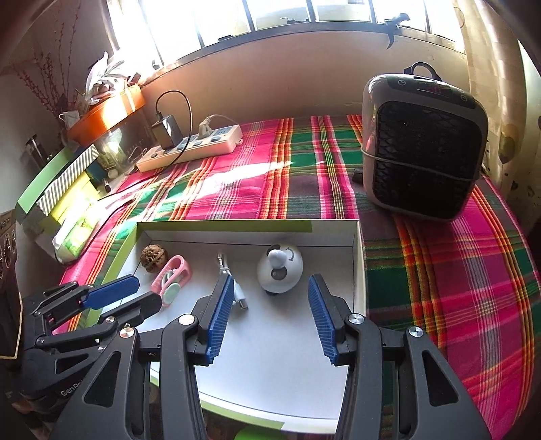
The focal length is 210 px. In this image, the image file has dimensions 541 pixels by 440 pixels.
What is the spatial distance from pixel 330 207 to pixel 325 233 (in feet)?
0.185

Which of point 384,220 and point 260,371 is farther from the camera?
point 384,220

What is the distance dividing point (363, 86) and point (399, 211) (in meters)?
0.360

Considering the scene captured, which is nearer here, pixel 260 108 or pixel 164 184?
pixel 164 184

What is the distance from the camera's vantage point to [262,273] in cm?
16.1

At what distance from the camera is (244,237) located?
19.2cm

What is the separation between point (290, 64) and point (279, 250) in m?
0.436

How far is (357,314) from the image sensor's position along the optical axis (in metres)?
0.079

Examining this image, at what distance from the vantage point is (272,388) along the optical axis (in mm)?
113

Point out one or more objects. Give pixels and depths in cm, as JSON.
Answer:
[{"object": "white knob", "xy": [276, 259], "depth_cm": 15.5}]

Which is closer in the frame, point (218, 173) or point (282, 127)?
point (218, 173)

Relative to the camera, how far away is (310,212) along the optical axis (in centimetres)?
21.4

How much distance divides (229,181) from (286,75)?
0.317m

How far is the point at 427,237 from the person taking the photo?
158 millimetres

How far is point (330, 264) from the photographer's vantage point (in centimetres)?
16.6

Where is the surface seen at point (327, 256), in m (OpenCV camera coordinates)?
(0.050, 0.025, 0.172)

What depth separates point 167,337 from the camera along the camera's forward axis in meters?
0.065

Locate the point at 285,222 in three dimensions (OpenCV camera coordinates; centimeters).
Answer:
(1.3, -0.4, 16.7)
